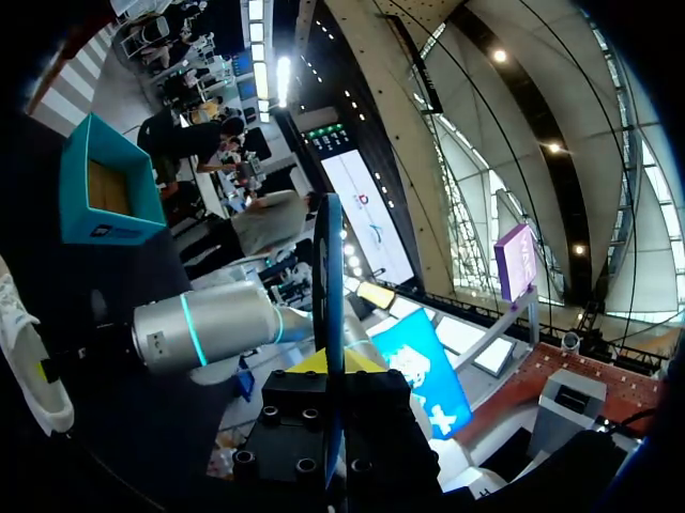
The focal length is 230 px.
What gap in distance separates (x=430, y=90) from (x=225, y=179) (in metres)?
5.393

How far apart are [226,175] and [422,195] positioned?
205.61 inches

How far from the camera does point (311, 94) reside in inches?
233.39

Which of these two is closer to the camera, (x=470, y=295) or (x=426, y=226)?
(x=470, y=295)

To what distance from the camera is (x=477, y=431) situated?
1.387m

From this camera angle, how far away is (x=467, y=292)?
17.483ft

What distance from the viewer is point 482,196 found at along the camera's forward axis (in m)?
5.152

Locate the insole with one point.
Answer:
(329, 267)

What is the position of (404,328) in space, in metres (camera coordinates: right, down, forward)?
(0.393, 0.415, 1.324)

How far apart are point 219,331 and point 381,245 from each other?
679.3 centimetres

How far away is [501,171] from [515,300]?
4.051 metres

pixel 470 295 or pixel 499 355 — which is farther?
pixel 470 295

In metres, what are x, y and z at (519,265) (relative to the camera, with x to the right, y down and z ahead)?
(1.724, 0.036, 1.682)

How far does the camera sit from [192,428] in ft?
1.271

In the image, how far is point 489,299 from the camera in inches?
168.76

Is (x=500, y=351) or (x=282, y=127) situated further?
(x=282, y=127)

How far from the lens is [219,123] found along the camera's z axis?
5.047 ft

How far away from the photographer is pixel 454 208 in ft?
19.405
